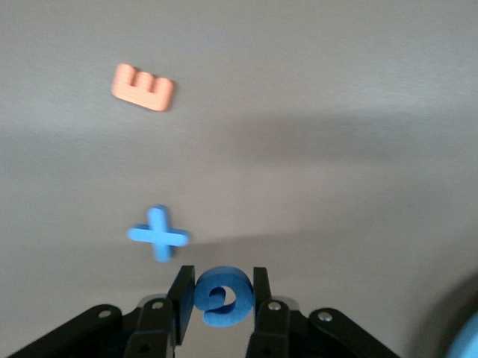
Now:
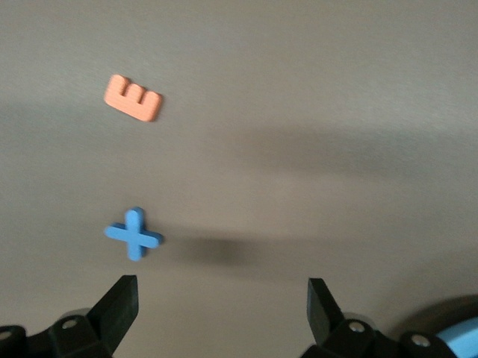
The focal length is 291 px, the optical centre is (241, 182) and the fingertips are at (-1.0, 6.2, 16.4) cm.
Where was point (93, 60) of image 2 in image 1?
[96, 52]
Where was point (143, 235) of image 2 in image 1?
[169, 234]
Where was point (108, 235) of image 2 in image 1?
[132, 238]
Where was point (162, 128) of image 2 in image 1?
[177, 117]
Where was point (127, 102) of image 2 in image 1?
[137, 92]
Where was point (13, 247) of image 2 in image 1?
[36, 265]
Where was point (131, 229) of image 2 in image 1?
[156, 228]
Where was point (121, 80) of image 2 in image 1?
[128, 70]
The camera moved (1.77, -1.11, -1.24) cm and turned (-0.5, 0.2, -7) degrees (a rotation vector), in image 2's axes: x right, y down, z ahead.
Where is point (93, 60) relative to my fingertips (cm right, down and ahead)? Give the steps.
Match in image 1: (96, 52)
Lens distortion: small
With the camera's turn undone = (96, 52) rotated by (0.5, -0.2, 7) degrees = (111, 32)
Shift in y = 32 - 60 = -28 px
Pixels from centre = 32 - 182 = -150 px
Depth = (focal length · move down - pixels from centre · move ahead) / shift = (291 · (-1.11) - (-150) · (-1.24)) / (-28) = (-323.01 - 186) / (-28) = -509.01 / (-28) = 18.2 cm
Right of the camera ≈ -9.4 cm
Down from the camera ≈ -7.8 cm
Offset = (right, down, depth) - fingertips = (-9.4, -7.8, 18.2) - (-1.0, 6.2, 16.4) = (-8.4, -14.0, 1.8) cm
Between the fingers? no
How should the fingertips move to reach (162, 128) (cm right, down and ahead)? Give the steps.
Match in image 1: (177, 117)
Lens distortion: small
With the camera's turn undone = (177, 117) rotated by (0.5, -0.2, 7) degrees = (184, 107)
Shift in x = 184 - 162 = 22 px
Pixels from centre = 184 - 241 = -57 px
Depth = (focal length · move right - pixels from centre · move ahead) / shift = (291 · 1.77 - (-57) · (-1.24)) / 22 = (515.07 - 70.68) / 22 = 444.39 / 22 = 20.2 cm
Right of the camera = (x - centre x) · depth / focal length = (162 - 241) · 20.2 / 291 = -5.5 cm
Down from the camera = (y - centre y) · depth / focal length = (128 - 182) · 20.2 / 291 = -3.7 cm
Offset = (right, down, depth) - fingertips = (-5.5, -3.7, 20.2) - (-1.0, 6.2, 16.4) = (-4.5, -9.9, 3.8) cm
Between the fingers? no
